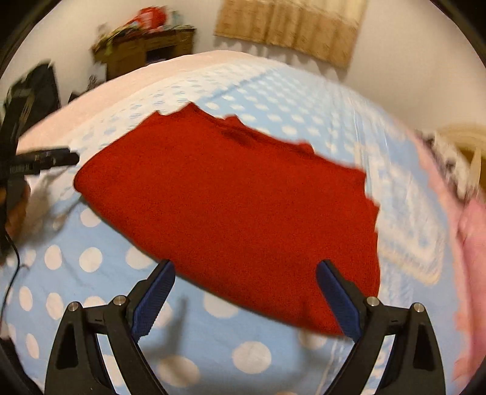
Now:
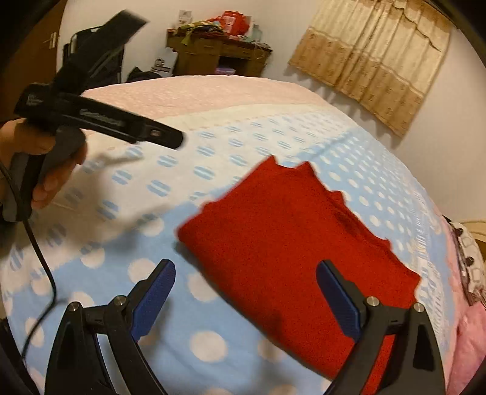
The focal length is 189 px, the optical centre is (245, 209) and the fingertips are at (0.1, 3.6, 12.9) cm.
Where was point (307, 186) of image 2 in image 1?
[190, 119]
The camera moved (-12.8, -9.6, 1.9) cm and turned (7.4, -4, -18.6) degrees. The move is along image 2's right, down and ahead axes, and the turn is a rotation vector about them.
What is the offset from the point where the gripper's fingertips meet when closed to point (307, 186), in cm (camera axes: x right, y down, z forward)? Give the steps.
Same point in image 1: (190, 119)
Lens distortion: too large to triangulate
Depth by eye ≈ 29.0 cm
Right of the camera ≈ 10.0 cm
Down from the camera ≈ -3.8 cm
Offset = (right, down, depth) - fingertips = (10.0, -3.8, 29.0) - (0.1, 3.6, 12.9) = (9.9, -7.4, 16.1) cm
Is that point where the fingertips would close? no
